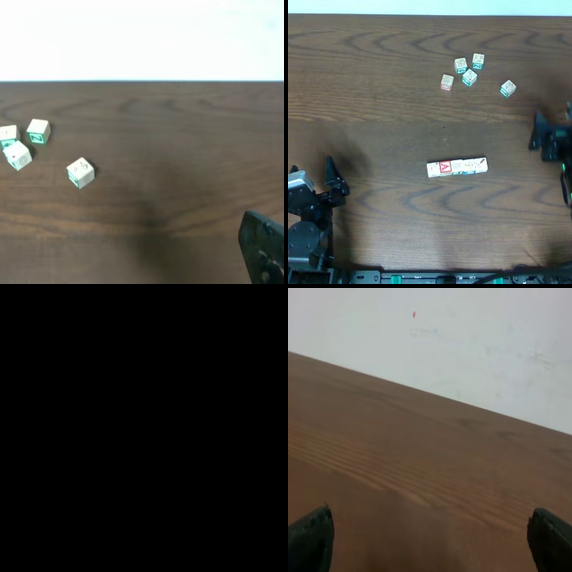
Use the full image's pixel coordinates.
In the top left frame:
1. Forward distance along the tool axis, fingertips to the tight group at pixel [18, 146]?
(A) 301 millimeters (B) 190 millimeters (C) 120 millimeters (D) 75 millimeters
A
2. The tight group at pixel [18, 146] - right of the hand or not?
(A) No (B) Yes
A
